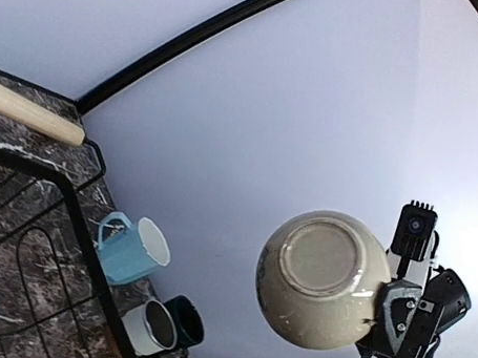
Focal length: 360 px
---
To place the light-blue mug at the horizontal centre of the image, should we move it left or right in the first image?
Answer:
Right.
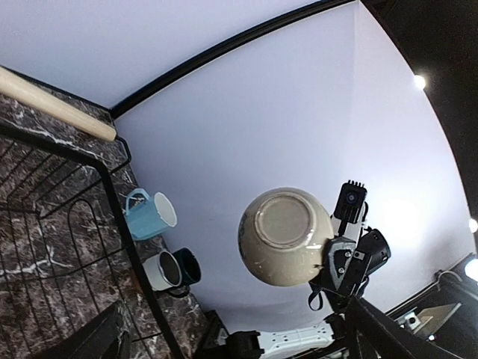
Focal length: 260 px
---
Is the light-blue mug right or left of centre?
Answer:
Left.
